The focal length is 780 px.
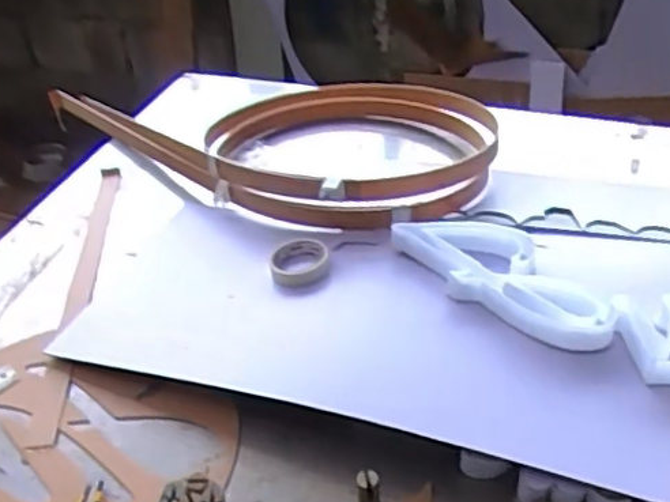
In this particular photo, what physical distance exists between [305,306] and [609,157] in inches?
29.42

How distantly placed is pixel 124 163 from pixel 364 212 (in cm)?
54.2

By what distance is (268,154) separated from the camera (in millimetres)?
1492

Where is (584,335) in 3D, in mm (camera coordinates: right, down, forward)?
(314, 106, 981)

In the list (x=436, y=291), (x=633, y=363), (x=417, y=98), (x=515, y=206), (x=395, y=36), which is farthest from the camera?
(x=395, y=36)

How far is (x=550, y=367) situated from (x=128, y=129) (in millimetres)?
920

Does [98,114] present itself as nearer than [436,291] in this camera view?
No

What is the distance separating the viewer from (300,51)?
2499mm

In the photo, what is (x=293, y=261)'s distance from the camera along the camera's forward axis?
117.3cm

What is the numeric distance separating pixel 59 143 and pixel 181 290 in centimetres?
167.3

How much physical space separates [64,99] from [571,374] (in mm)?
1212

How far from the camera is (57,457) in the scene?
97.7 cm

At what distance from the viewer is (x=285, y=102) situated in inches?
60.97

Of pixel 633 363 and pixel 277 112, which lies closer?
pixel 633 363

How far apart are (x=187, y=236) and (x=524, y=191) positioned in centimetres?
57.9

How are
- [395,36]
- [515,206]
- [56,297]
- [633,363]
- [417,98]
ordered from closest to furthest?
[633,363]
[56,297]
[515,206]
[417,98]
[395,36]

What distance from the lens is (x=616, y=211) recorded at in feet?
4.245

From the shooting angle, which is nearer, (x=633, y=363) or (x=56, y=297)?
(x=633, y=363)

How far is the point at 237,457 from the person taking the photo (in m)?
0.988

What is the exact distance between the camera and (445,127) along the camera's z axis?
146.8 centimetres

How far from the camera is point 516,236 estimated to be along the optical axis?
1126mm

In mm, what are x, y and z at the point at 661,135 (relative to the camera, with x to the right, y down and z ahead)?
(611, -217, 1457)

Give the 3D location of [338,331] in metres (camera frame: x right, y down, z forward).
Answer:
(0.005, 0.111, 1.087)
